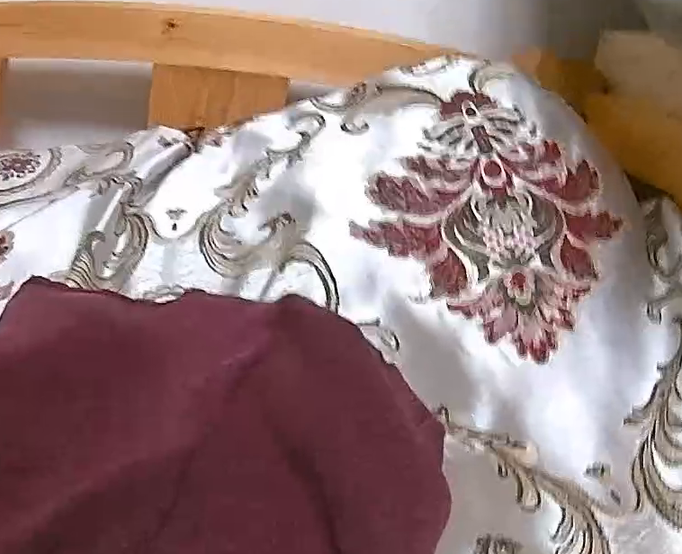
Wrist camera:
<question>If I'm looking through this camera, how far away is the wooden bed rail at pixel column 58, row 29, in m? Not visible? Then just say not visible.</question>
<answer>approx. 0.541 metres</answer>
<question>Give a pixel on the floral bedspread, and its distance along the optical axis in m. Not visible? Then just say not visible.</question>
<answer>column 552, row 372, 0.329 metres</answer>
